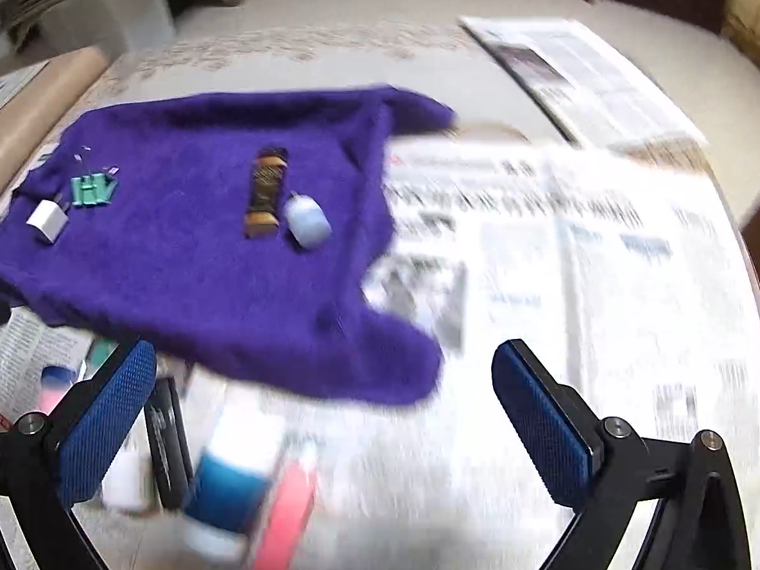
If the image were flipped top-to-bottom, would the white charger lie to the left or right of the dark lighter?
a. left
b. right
a
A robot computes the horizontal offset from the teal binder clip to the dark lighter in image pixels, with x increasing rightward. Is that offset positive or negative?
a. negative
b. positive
b
